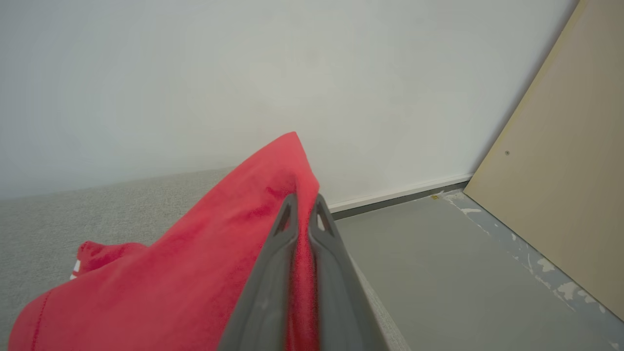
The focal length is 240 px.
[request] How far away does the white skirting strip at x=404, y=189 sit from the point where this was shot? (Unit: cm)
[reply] Roughly 74.2 cm
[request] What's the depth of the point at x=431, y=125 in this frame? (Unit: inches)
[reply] Roughly 24.1 in
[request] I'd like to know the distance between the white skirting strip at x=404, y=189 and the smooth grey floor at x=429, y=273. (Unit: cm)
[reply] Roughly 25.2 cm
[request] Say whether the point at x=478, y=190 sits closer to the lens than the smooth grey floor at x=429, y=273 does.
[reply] Nope
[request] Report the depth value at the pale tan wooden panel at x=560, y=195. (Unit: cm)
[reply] Roughly 65.2 cm
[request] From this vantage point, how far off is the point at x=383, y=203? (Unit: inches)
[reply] Roughly 31.7 in
